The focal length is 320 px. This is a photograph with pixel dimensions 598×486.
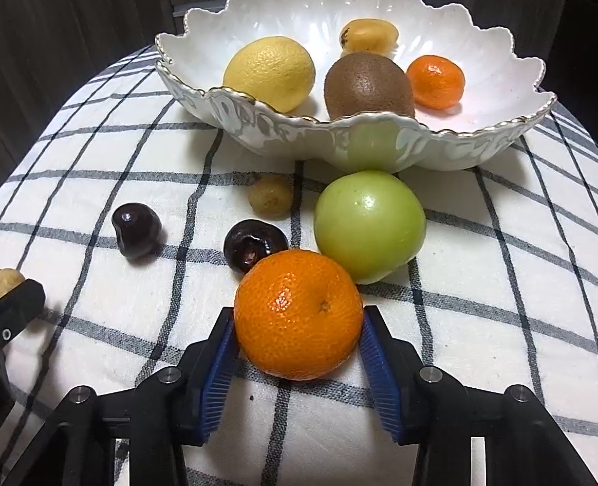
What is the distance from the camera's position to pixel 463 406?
0.202ft

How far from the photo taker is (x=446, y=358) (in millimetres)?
123

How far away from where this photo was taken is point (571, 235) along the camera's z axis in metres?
0.155

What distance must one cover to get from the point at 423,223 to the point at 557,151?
8.12 inches

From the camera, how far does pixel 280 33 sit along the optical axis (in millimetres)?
263

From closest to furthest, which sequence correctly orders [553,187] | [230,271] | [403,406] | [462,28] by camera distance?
[403,406], [230,271], [553,187], [462,28]

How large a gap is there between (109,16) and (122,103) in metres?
0.783

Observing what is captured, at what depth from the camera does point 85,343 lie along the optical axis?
4.96 inches

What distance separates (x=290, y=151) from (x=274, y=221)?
39 millimetres

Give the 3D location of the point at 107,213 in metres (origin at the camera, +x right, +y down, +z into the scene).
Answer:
(-0.119, -0.017, 0.172)

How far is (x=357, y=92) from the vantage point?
15.3 cm

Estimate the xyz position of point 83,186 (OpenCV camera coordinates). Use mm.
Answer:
(-154, -39, 186)

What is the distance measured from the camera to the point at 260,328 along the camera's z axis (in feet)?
0.321

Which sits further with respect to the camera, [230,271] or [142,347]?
[230,271]

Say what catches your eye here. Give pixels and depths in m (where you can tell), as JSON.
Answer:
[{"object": "green apple", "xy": [370, 225], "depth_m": 0.117}, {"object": "lemon", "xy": [269, 72], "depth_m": 0.166}, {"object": "small brown fruit", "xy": [271, 196], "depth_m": 0.156}, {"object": "bowl", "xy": [344, 145], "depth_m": 0.122}, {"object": "small tan fruit", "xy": [5, 283]}, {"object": "cloth", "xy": [499, 263], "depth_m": 0.148}]

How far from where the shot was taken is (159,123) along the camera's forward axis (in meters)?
0.222

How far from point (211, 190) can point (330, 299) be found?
0.364ft

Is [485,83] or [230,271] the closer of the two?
[230,271]
